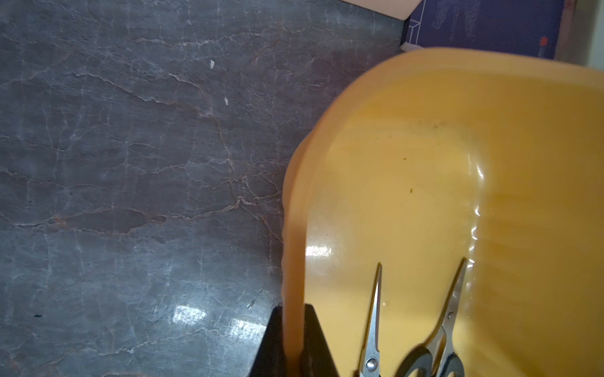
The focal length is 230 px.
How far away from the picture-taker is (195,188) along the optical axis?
0.550ft

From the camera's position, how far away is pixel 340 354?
6.34 inches

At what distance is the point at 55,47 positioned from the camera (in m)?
0.157

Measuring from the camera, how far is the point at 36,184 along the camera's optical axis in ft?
0.494

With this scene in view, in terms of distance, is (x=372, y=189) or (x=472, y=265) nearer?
(x=372, y=189)

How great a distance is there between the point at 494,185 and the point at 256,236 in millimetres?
173

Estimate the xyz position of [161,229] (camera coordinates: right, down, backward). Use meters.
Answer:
(-0.104, 0.028, -0.162)

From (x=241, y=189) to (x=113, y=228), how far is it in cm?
9.4

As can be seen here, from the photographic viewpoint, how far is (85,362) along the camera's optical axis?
0.149m

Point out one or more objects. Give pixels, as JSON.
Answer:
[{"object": "box", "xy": [291, 215]}]

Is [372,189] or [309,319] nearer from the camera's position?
[309,319]

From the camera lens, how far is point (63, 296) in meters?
0.149

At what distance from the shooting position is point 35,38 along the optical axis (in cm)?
15.6

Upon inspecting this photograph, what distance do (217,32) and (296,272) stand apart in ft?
0.614

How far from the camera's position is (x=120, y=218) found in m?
0.158

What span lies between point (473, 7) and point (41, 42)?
1.128 ft

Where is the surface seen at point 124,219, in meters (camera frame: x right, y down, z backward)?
(-0.129, 0.021, -0.158)

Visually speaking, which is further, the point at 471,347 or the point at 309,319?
the point at 471,347
